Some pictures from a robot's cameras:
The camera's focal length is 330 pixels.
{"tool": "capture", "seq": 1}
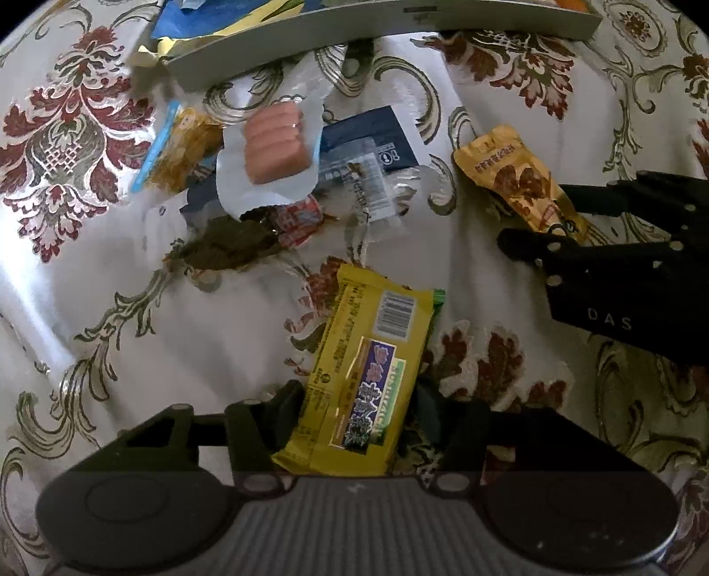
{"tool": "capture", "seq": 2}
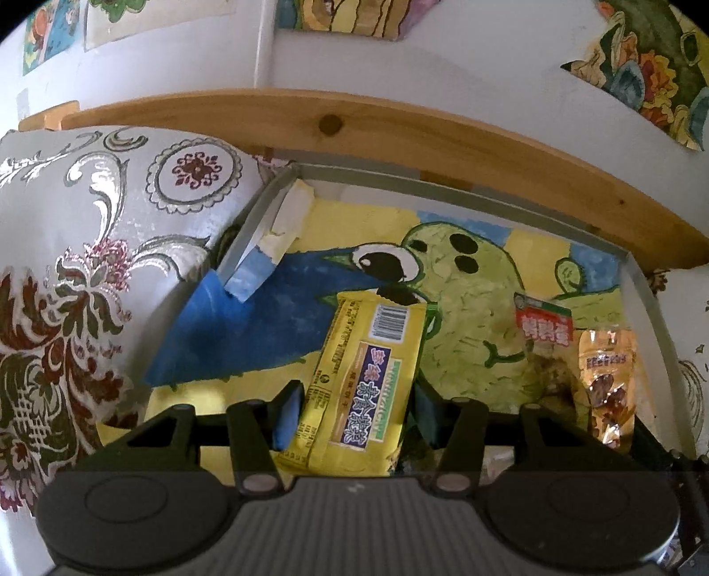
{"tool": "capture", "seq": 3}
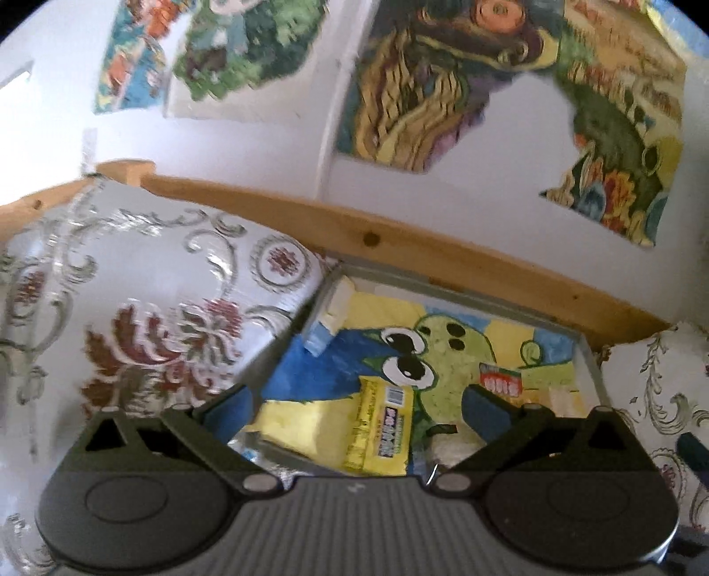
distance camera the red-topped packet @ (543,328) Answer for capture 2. Roughly 7.8 inches from the viewpoint.
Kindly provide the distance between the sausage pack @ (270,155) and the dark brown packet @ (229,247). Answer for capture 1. Somewhere around 2.0 inches.
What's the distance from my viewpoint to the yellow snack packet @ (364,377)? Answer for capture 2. Its depth is about 5.7 inches.
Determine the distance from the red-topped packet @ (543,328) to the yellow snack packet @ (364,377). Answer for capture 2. 5.4 inches or so.
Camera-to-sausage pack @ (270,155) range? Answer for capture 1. 5.7 inches, roughly.
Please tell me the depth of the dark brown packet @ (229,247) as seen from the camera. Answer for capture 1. The camera is 6.2 inches from the dark brown packet @ (229,247).
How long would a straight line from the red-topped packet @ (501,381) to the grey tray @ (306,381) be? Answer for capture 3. Looks like 7.8 inches.
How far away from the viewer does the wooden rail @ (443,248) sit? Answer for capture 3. The camera is 15.1 inches from the wooden rail @ (443,248).
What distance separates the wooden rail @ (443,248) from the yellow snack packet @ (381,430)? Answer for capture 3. Approximately 9.0 inches.
